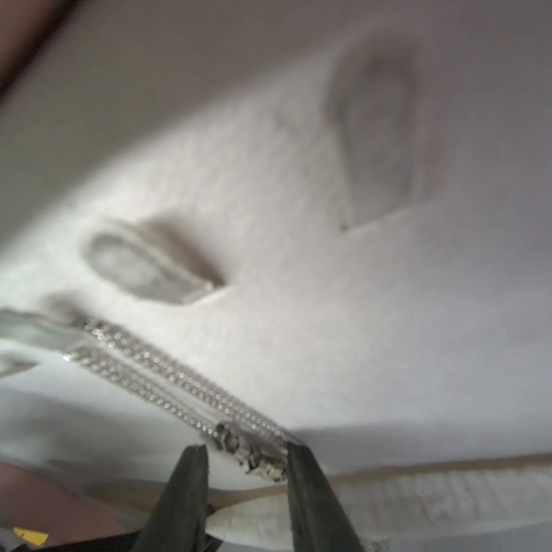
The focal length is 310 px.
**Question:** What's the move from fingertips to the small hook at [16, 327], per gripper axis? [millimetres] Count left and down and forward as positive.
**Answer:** [+49, -48, -6]

